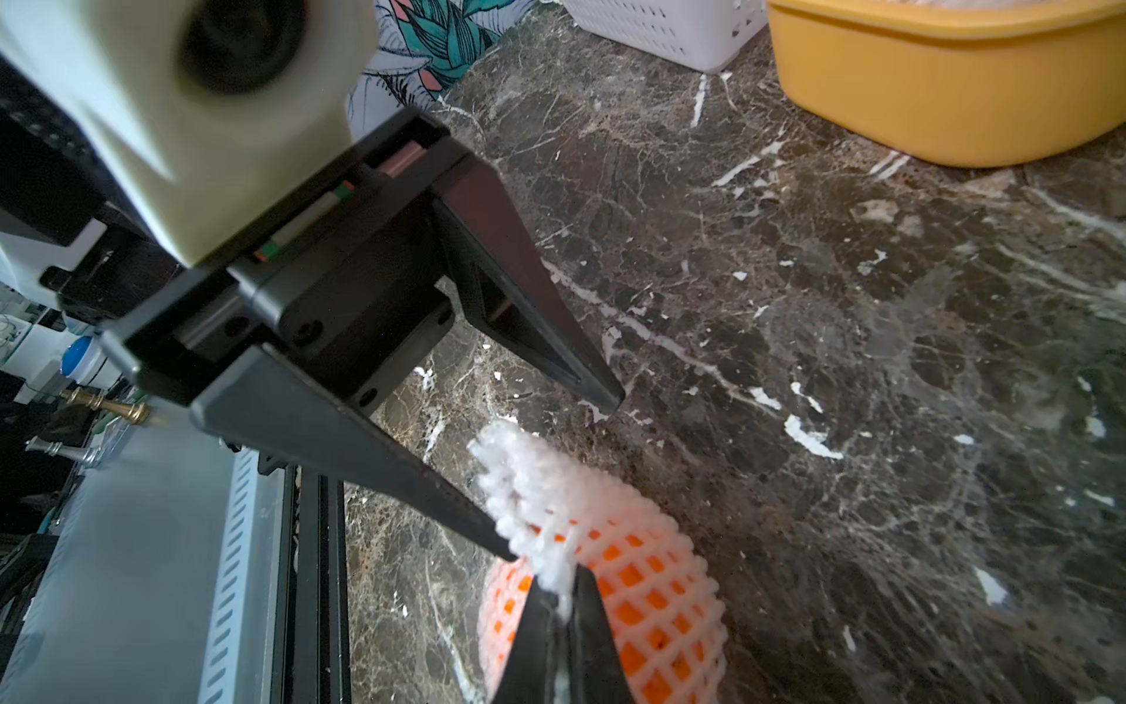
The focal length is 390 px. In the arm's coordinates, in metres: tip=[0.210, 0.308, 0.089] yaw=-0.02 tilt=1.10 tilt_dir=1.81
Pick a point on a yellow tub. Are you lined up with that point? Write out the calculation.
Yellow tub: at (963, 86)
Spot straight below the gripper: (651, 606)
Gap right in the image ≈ 0.140 m
Gap up in the image ≈ 0.137 m
Image right, in the arm's axes = (cos(yaw), sin(yaw)) = (cos(-0.02), sin(-0.02)) = (1.000, -0.020)
Image up, in the arm's axes = (-sin(yaw), cos(yaw)) = (0.020, 1.000)
Move = gap right × image right + gap up × image up = 0.140 × (1.000, -0.020) + 0.137 × (0.020, 1.000) = (0.143, 0.134) m
New position = tip + move = (0.210, 0.308) + (0.143, 0.134) = (0.353, 0.442) m
Distance to move = √(0.143² + 0.134²) = 0.196 m
Lined up (within 0.02 m)? 0.196 ≥ 0.02, so no
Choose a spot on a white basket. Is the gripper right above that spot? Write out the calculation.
White basket: at (694, 33)
Spot straight below the gripper: (651, 606)
Gap right in the image ≈ 0.075 m
Gap up in the image ≈ 0.273 m
Image right, in the arm's axes = (cos(yaw), sin(yaw)) = (cos(-0.02), sin(-0.02)) = (1.000, -0.020)
Image up, in the arm's axes = (-sin(yaw), cos(yaw)) = (0.020, 1.000)
Move = gap right × image right + gap up × image up = 0.075 × (1.000, -0.020) + 0.273 × (0.020, 1.000) = (0.080, 0.272) m
New position = tip + move = (0.210, 0.308) + (0.080, 0.272) = (0.290, 0.580) m
Distance to move = √(0.080² + 0.272²) = 0.284 m
Lined up (within 0.02 m)? 0.284 ≥ 0.02, so no
